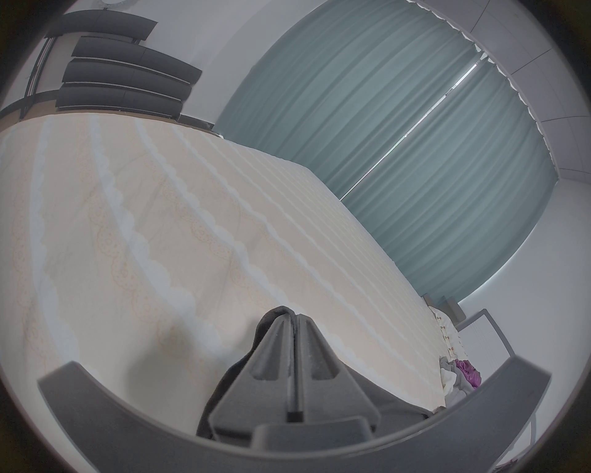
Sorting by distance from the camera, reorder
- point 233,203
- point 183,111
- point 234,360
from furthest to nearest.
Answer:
point 183,111 > point 233,203 > point 234,360

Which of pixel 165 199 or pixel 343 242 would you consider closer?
pixel 165 199

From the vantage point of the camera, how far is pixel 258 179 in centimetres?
32.5

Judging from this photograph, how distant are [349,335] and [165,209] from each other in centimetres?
25.5

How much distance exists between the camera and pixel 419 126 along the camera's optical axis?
3.079 feet

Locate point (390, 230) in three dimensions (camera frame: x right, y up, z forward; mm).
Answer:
(853, 53, 1302)

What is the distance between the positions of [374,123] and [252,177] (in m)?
1.343

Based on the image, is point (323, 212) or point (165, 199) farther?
point (323, 212)

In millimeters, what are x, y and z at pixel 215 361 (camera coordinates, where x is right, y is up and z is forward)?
(-51, -80, 79)

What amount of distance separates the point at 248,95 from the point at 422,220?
2.142 meters

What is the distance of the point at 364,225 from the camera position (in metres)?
1.366

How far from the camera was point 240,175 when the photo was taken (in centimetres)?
28.3

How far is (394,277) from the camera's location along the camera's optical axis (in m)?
0.645

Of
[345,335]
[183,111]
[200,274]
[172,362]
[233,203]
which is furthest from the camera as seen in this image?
[183,111]

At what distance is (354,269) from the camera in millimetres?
350

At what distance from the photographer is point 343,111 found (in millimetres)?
1127

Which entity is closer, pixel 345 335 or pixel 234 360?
pixel 234 360

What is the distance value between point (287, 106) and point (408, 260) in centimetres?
187.1

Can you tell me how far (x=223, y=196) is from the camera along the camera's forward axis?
0.662 ft

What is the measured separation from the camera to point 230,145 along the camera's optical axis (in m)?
0.362

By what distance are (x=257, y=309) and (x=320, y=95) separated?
5.543ft

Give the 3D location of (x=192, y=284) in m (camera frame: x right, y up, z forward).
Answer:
(-0.077, -0.036, 0.104)

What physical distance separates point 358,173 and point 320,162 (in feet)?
1.116
